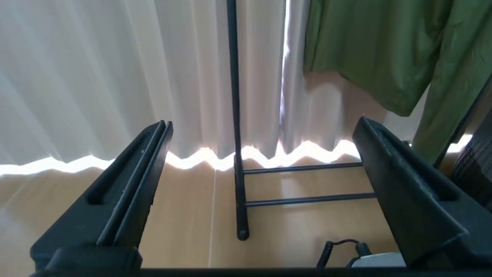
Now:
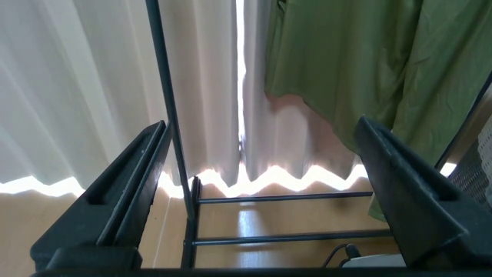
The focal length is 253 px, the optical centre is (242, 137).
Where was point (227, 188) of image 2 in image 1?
[267, 161]
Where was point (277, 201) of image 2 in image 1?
[312, 171]
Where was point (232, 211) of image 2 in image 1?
[274, 179]
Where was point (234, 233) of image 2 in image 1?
[278, 197]
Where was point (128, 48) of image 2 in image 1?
[190, 33]
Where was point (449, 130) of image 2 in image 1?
[481, 77]
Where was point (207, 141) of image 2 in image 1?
[249, 118]
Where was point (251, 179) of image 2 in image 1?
[287, 153]
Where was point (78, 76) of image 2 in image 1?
[143, 60]
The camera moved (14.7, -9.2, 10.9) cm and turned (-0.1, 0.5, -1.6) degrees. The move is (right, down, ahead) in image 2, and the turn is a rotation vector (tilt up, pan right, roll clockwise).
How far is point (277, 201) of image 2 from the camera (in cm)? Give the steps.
Match in image 1: (312, 171)
Lens distortion: small
Corrected for the turn = (312, 171) rotated by (0.1, -0.5, 1.6) degrees = (309, 172)
Shift in x = 309 - 277 = 32 px
Pixels from centre = 309 - 242 = 67 px
Depth = (focal length * move right - pixels from centre * move ahead) / shift = (253 * 14.7 - 67 * 10.9) / 32 = (3719.1 - 730.3) / 32 = 2988.8 / 32 = 93.4 cm
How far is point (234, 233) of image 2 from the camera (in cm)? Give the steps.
Match in image 1: (278, 197)
Lens distortion: small
Corrected for the turn = (278, 197) rotated by (0.1, -0.5, 1.6) degrees = (274, 197)
Shift in x = 274 - 234 = 40 px
Pixels from centre = 274 - 242 = 32 px
Depth = (focal length * move right - pixels from centre * move ahead) / shift = (253 * 14.7 - 32 * 10.9) / 40 = (3719.1 - 348.8) / 40 = 3370.3 / 40 = 84.3 cm
